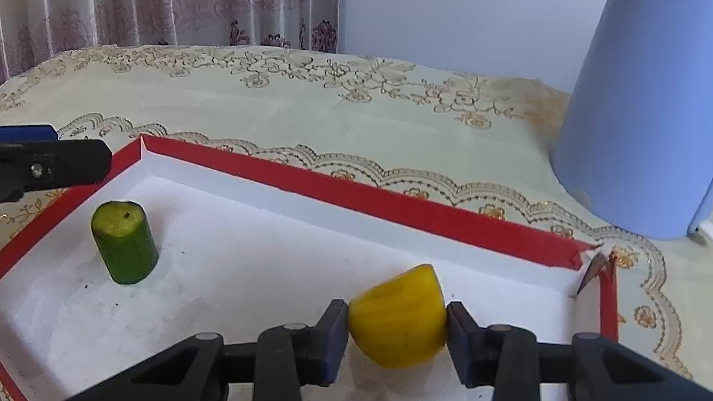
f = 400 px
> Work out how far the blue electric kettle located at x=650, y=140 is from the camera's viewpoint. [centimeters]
It's roughly 23.5 centimeters from the lens.
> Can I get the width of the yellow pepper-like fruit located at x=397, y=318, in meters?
0.032 meters wide.
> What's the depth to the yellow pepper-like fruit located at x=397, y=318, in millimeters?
Maybe 125 millimeters.
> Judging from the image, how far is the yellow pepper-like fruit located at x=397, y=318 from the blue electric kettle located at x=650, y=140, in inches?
About 8.8 inches.
